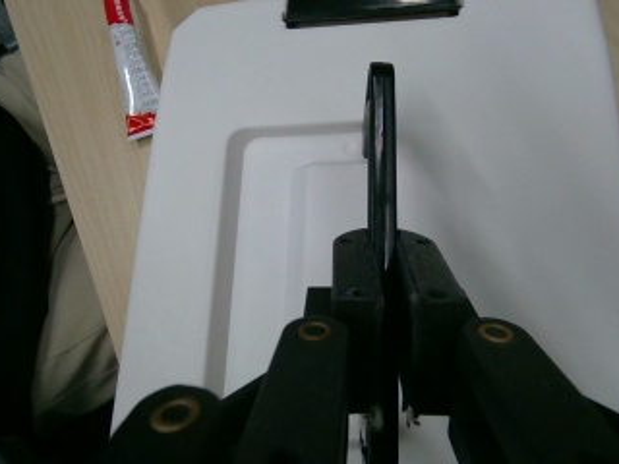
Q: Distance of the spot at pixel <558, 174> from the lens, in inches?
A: 5 inches
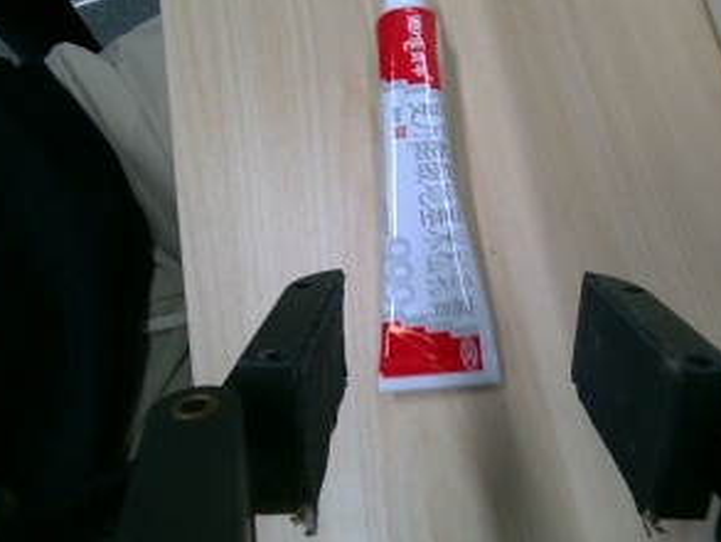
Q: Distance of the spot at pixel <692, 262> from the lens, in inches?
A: 6 inches
